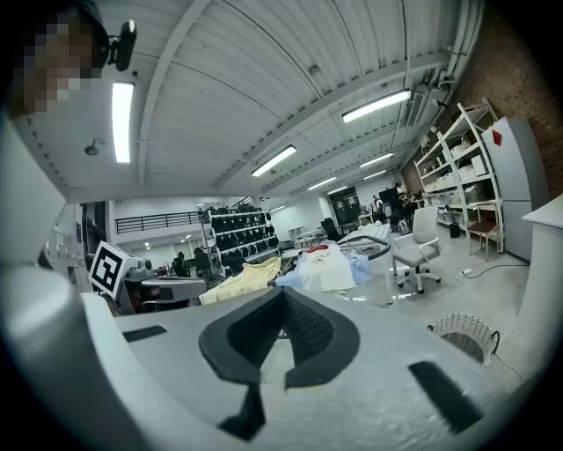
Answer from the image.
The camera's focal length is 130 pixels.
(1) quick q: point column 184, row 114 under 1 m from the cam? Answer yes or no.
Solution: No.
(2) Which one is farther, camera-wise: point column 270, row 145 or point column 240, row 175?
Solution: The farther one is point column 240, row 175.
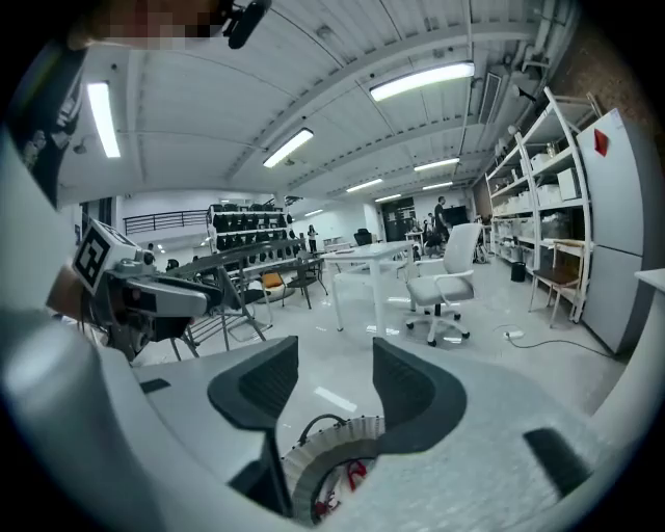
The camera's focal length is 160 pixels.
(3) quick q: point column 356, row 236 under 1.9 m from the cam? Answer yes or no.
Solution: No.
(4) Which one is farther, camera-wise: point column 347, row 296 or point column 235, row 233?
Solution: The farther one is point column 235, row 233.
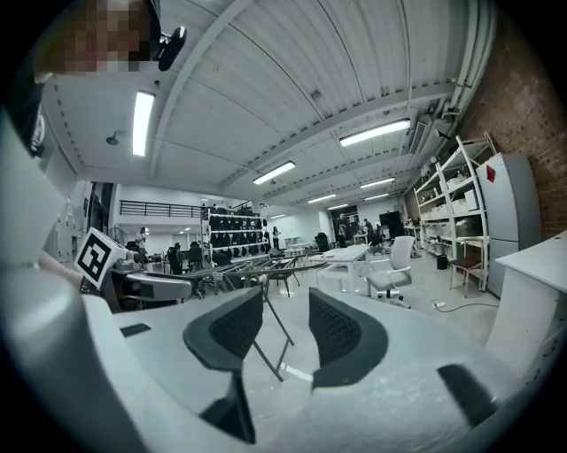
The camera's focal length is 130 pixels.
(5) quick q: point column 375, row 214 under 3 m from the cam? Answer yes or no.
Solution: No.
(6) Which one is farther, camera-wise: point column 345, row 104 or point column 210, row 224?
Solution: The farther one is point column 210, row 224.
